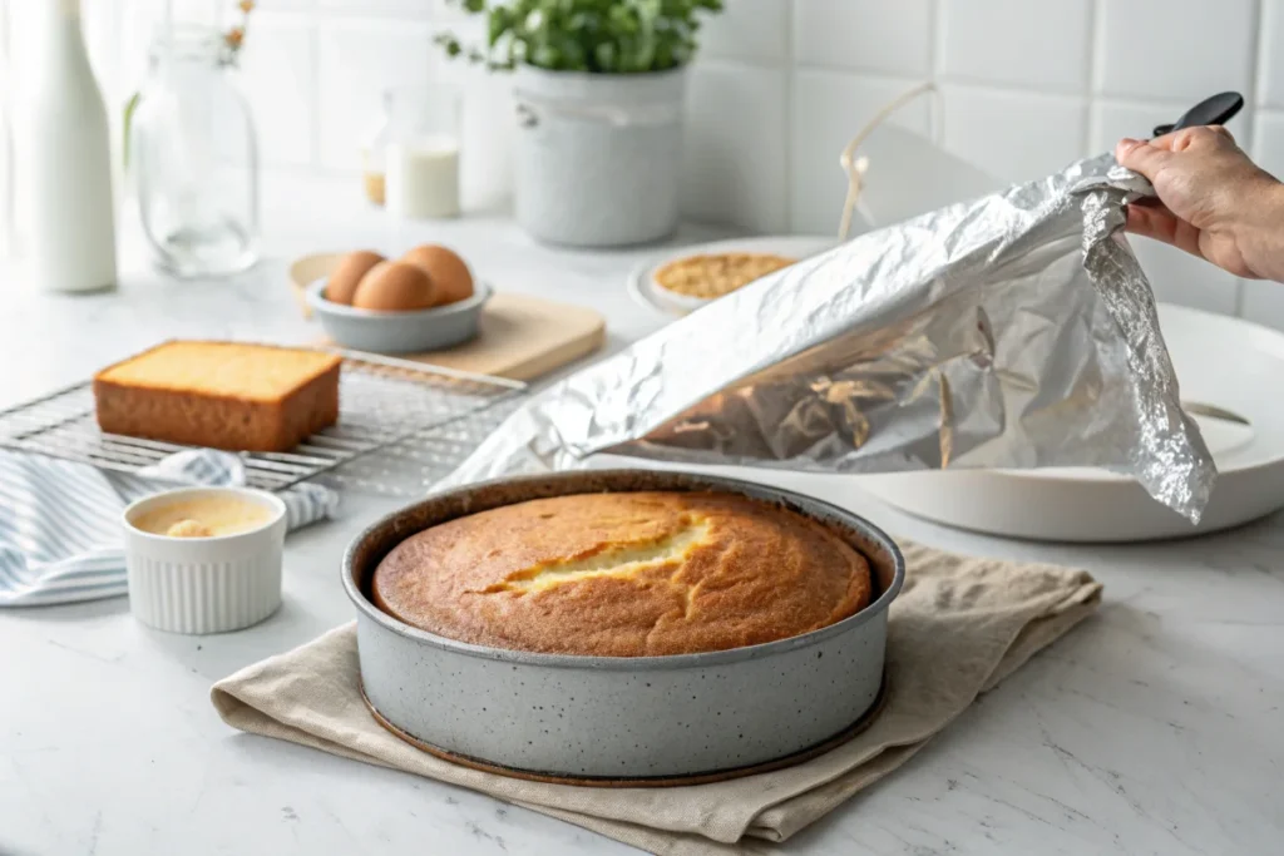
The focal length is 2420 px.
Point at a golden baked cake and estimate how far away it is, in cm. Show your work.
Pixel: (626, 577)
Endpoints: (371, 584), (868, 573)
Span in the image = √((868 - 371)² + (584 - 573)²) = 497 px
Actual span ≈ 23.8 cm
Depth = focal length · actual span / span in the image = 2420 · 23.8 / 497 = 115.9 cm
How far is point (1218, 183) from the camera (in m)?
1.184
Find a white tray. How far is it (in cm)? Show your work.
Pixel: (735, 246)
Endpoints: (630, 291), (830, 237)
Span in the image = √((830 - 630)² + (291 - 237)²) = 207 px
Actual span ≈ 14.3 cm
Depth = focal length · actual span / span in the image = 2420 · 14.3 / 207 = 167.2 cm
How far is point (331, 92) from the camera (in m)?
2.106
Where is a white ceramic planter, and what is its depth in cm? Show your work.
Pixel: (598, 156)
Endpoints: (588, 246), (607, 74)
Span in the image = √((607 - 588)² + (246 - 74)²) = 173 px
Actual span ≈ 12.9 cm
Depth = focal length · actual span / span in the image = 2420 · 12.9 / 173 = 180.5 cm
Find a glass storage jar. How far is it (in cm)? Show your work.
Pixel: (197, 157)
Endpoints: (183, 29), (207, 275)
Span in the image = √((207 - 183)² + (275 - 29)²) = 247 px
Actual span ≈ 18.3 cm
Depth = focal length · actual span / span in the image = 2420 · 18.3 / 247 = 179.3 cm
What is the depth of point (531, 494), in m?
1.261
